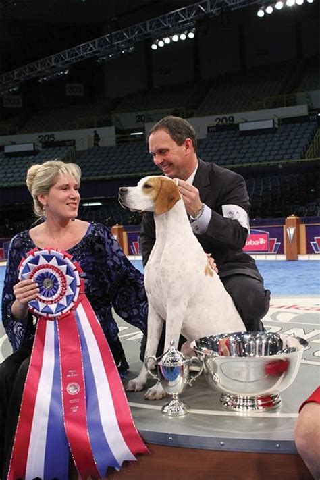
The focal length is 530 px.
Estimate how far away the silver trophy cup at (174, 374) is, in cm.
202.9
